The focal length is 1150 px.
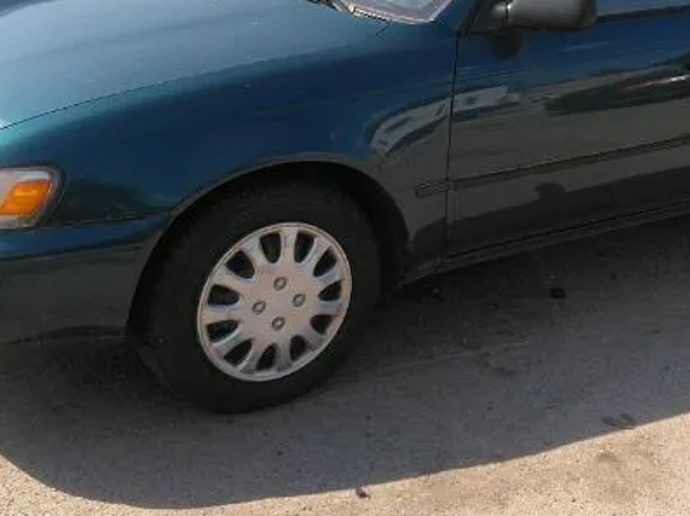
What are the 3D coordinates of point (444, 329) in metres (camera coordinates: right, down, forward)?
(0.34, 0.24, 3.89)

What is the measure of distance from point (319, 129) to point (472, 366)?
3.33 feet

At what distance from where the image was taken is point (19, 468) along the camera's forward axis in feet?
10.1

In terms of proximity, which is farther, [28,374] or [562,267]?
[562,267]

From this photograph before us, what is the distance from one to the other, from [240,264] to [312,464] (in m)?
0.58

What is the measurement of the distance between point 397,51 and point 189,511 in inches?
53.8

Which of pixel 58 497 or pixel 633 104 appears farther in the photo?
pixel 633 104

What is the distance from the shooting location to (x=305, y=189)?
10.4ft

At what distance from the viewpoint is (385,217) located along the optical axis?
3.38m

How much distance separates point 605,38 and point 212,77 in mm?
1318

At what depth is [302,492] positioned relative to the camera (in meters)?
3.04

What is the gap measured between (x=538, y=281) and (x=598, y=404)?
34.0 inches

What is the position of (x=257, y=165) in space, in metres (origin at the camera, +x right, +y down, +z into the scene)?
(-0.23, -0.24, 3.02)

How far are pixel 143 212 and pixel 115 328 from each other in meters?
0.33

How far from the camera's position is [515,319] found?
3.98 metres

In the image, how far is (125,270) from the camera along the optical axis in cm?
294

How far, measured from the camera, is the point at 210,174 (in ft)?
9.70

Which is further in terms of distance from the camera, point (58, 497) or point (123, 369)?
point (123, 369)

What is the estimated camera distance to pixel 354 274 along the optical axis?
334cm

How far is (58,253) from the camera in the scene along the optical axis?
9.33ft

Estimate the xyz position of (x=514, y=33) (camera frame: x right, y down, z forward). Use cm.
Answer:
(50, -67, 338)

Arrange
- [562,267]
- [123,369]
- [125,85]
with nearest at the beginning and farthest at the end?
1. [125,85]
2. [123,369]
3. [562,267]

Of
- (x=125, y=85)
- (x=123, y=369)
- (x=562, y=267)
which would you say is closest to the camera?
(x=125, y=85)
